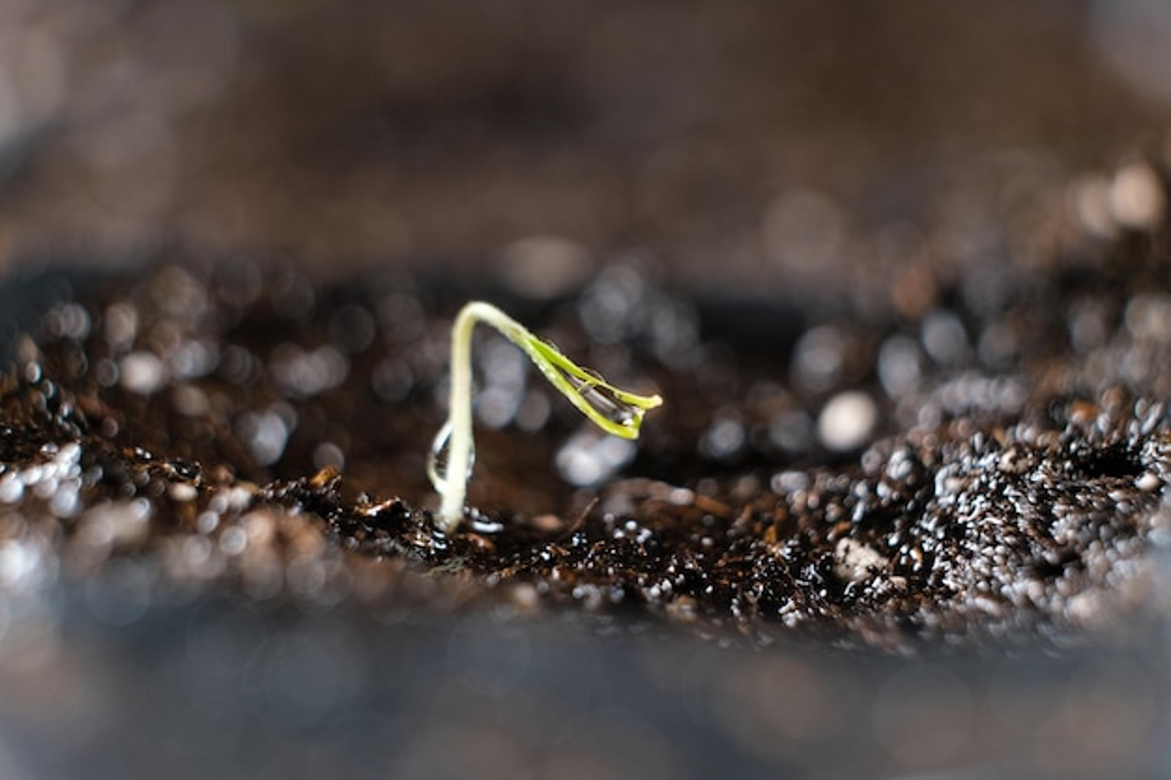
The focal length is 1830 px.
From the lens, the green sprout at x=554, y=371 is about 11 cm away.
